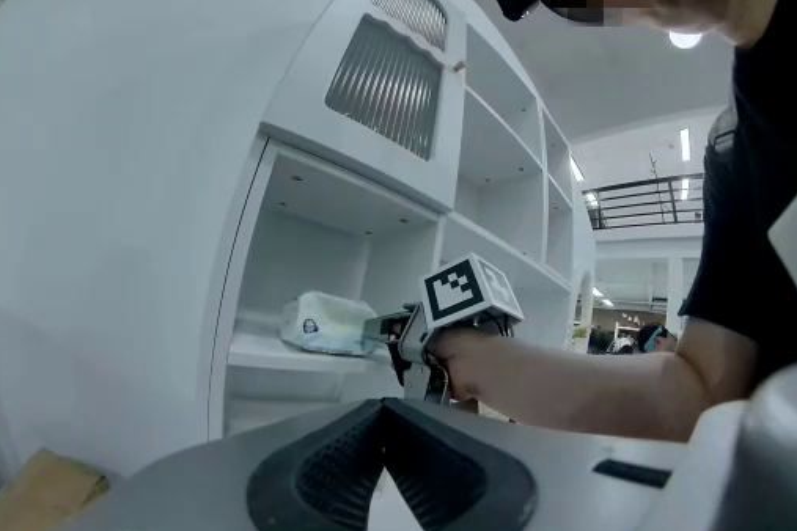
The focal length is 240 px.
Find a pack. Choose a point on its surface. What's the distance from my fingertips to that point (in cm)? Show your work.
Where the fingertips would meet: at (390, 385), depth ≈ 11.0 cm
Pack: at (327, 322), depth ≈ 30.6 cm
Ahead = object depth - fingertip depth = 30.6 - 11.0 = 19.6 cm
Right of the fingertips ≈ -7.0 cm
Down from the fingertips ≈ 0.8 cm
Straight-line distance = √(ahead² + right² + down²) = √(19.6² + (-7.0)² + 0.8²) = 20.8 cm
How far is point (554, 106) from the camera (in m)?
3.32
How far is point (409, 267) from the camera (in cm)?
41.3
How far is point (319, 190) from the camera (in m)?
0.34
